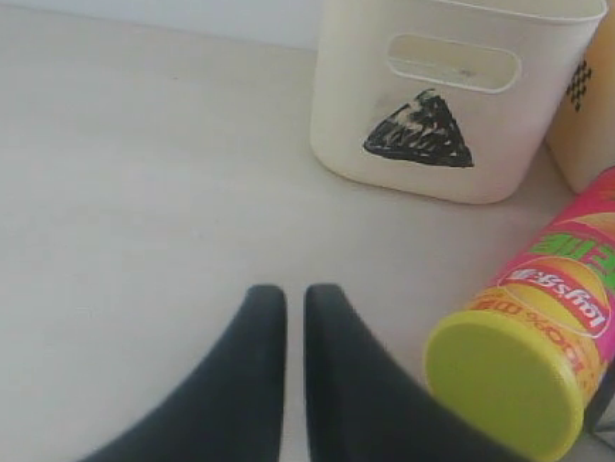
**Are the camera and the spot at pixel (434, 216) separated by more than 80 centimeters?**
no

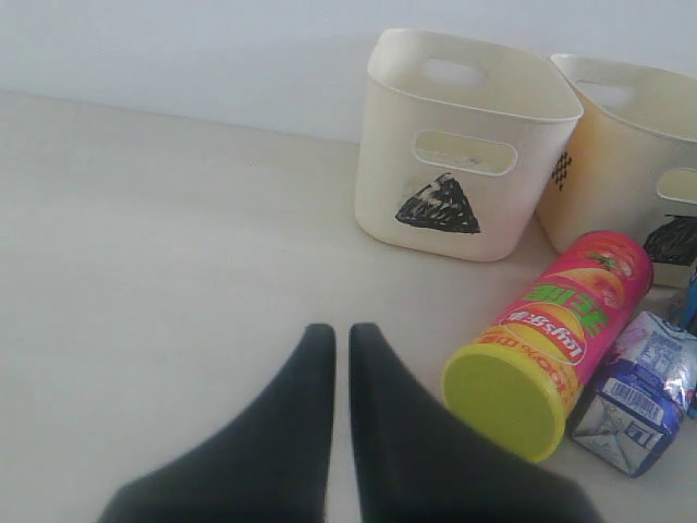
**Are the camera and the spot at pixel (377, 202) separated by more than 36 centimeters?**
yes

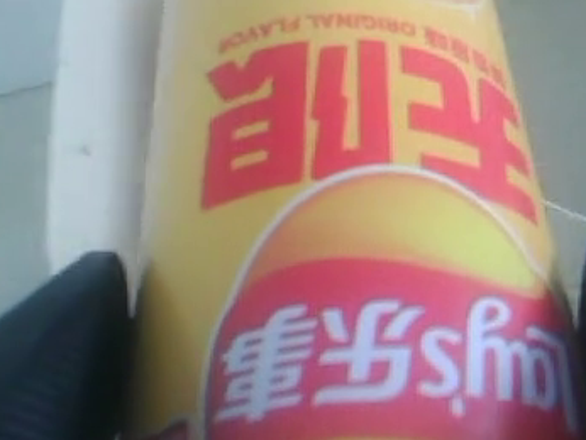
**Are the camera and the spot at pixel (16, 156) separated by more than 33 centimeters?**
yes

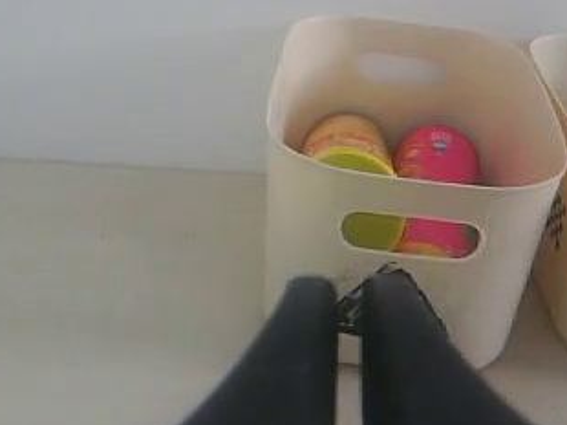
**Are the camera and the spot at pixel (96, 321) separated by more than 41 centimeters?**
yes

